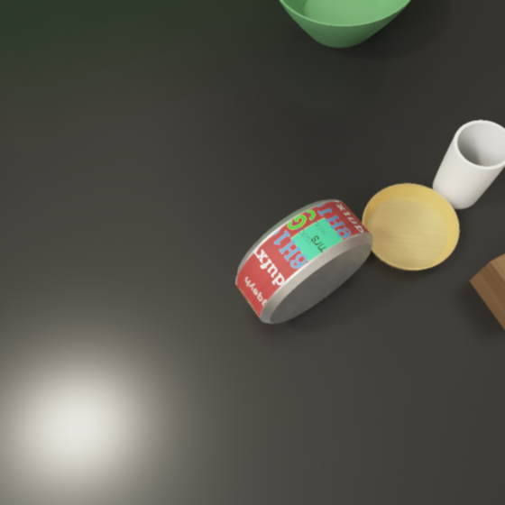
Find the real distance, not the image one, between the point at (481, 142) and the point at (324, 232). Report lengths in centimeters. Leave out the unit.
14.5
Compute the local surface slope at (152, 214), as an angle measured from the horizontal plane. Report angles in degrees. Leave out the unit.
0
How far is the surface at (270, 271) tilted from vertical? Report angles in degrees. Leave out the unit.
54
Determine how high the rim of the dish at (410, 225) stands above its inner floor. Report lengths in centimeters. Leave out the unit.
1.1
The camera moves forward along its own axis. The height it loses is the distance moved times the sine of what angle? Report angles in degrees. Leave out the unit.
68
